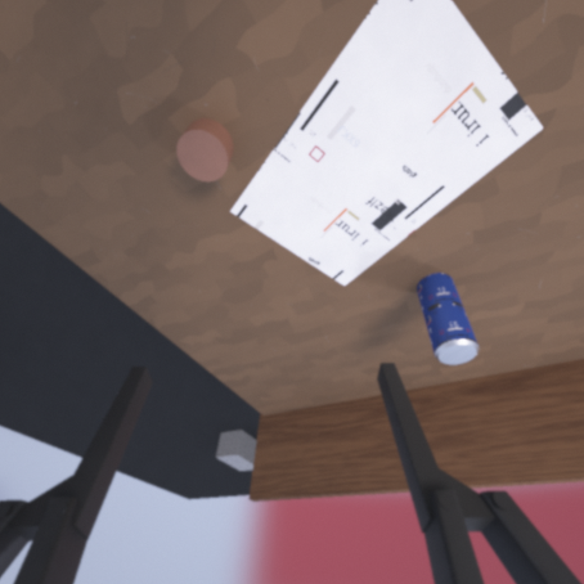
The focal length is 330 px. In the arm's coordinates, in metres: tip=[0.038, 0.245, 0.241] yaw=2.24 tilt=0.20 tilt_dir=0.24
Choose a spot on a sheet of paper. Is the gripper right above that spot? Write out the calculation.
Sheet of paper: at (387, 133)
Spot straight below the gripper: (300, 113)
Error right in the image ≈ 0.096 m
Error up in the image ≈ -0.017 m
Image right, in the arm's axes = (cos(yaw), sin(yaw)) = (cos(2.24), sin(2.24)) = (-0.620, 0.784)
Image up, in the arm's axes = (-sin(yaw), cos(yaw)) = (-0.784, -0.620)
Move = error right × image right + error up × image up = 0.096 × (-0.620, 0.784) + (-0.017) × (-0.784, -0.620) = (-0.046, 0.086) m
New position = tip + move = (0.038, 0.245) + (-0.046, 0.086) = (-0.008, 0.331) m
Length of the move = √((-0.046)² + 0.086²) = 0.098 m
Lined up (within 0.02 m)? 0.098 ≥ 0.02, so no
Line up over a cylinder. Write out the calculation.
Cylinder: at (205, 149)
Spot straight below the gripper: (300, 113)
Error right in the image ≈ -0.099 m
Error up in the image ≈ -0.026 m
Image right, in the arm's axes = (cos(yaw), sin(yaw)) = (cos(2.24), sin(2.24)) = (-0.620, 0.784)
Image up, in the arm's axes = (-sin(yaw), cos(yaw)) = (-0.784, -0.620)
Move = error right × image right + error up × image up = -0.099 × (-0.620, 0.784) + (-0.026) × (-0.784, -0.620) = (0.082, -0.061) m
New position = tip + move = (0.038, 0.245) + (0.082, -0.061) = (0.120, 0.184) m
Length of the move = √(0.082² + (-0.061)²) = 0.102 m
Lined up before moving (within 0.02 m)? 0.102 ≥ 0.02, so no
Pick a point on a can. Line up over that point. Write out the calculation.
Can: at (447, 319)
Spot straight below the gripper: (300, 113)
Error right in the image ≈ 0.202 m
Error up in the image ≈ -0.209 m
Image right, in the arm's axes = (cos(yaw), sin(yaw)) = (cos(2.24), sin(2.24)) = (-0.620, 0.784)
Image up, in the arm's axes = (-sin(yaw), cos(yaw)) = (-0.784, -0.620)
Move = error right × image right + error up × image up = 0.202 × (-0.620, 0.784) + (-0.209) × (-0.784, -0.620) = (0.039, 0.288) m
New position = tip + move = (0.038, 0.245) + (0.039, 0.288) = (0.077, 0.533) m
Length of the move = √(0.039² + 0.288²) = 0.291 m
Lined up before moving (within 0.02 m)? 0.291 ≥ 0.02, so no
